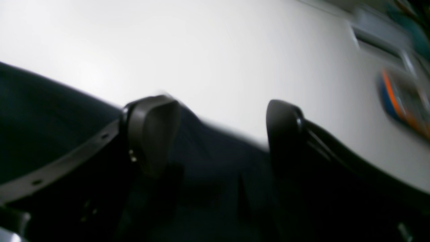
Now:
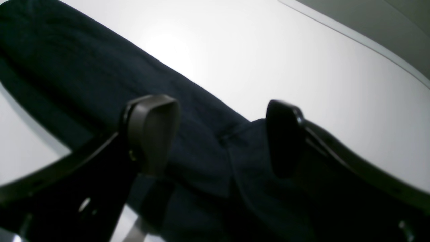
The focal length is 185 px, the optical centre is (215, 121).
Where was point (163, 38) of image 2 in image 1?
[4, 46]
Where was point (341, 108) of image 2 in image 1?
[241, 79]
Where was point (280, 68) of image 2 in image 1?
[170, 51]
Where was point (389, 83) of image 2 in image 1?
[286, 42]
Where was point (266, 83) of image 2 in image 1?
[155, 73]
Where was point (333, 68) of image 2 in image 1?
[230, 38]
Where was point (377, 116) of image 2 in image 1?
[276, 78]
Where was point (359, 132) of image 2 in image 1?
[261, 99]
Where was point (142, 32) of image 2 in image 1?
out of view
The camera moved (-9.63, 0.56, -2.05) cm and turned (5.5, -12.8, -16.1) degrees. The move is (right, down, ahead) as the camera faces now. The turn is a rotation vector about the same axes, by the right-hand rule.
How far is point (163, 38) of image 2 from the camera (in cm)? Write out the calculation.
In image 1: (4, 46)
Lens distortion: too large to triangulate
Depth by eye ~ 32.7 cm
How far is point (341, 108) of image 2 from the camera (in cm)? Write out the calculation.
In image 1: (241, 79)
Lens distortion: small
Corrected for the turn = (241, 79) rotated by (-5.5, 12.8, 16.1) degrees = (293, 110)
Disparity in x = 293 - 341 = -48 px
Pixels from centre = 293 - 215 = 78 px
Depth = (focal length * move right - pixels from centre * move ahead) / disparity = (185 * (-9.63) - 78 * (-2.05)) / (-48) = (-1781.55 - (-159.9)) / (-48) = -1621.65 / (-48) = 33.8 cm
